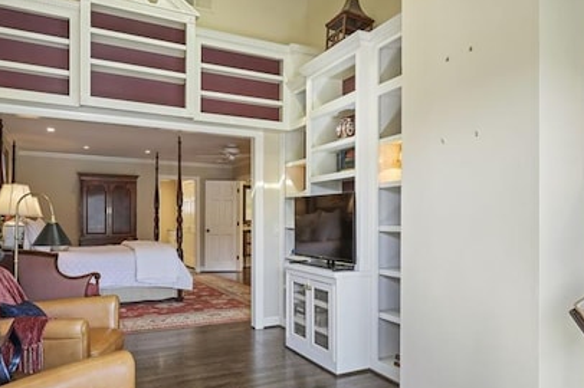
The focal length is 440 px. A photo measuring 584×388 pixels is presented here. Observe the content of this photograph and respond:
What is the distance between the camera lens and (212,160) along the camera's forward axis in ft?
30.8

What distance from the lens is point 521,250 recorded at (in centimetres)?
200

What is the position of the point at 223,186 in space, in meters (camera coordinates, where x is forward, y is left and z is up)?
(9.94, 1.56, 0.17)

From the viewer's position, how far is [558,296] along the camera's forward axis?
1.98m

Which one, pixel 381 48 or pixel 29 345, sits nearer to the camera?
pixel 29 345

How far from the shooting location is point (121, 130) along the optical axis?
6.47 meters

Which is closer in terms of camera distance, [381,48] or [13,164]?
[381,48]

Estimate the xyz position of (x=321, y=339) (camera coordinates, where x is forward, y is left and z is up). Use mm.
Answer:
(3576, -238, -1204)

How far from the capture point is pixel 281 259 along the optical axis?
4.75 meters

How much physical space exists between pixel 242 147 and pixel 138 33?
13.2 ft

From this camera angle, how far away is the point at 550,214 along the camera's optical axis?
6.43 feet

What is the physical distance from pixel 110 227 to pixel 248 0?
6.24 metres

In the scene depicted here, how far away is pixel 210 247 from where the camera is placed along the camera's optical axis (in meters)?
9.60

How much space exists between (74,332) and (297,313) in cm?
199

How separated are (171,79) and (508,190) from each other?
119 inches

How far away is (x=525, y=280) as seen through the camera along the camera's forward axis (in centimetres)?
198

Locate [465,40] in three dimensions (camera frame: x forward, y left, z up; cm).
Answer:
(233, -89, 79)

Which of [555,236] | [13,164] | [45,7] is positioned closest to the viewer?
[555,236]

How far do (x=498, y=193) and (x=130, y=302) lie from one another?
5.04 meters

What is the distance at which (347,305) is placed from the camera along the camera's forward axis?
3424mm

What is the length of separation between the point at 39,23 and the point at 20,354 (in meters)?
2.60

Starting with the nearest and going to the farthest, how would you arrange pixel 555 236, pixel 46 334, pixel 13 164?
1. pixel 555 236
2. pixel 46 334
3. pixel 13 164

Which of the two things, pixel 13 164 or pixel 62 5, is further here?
pixel 13 164
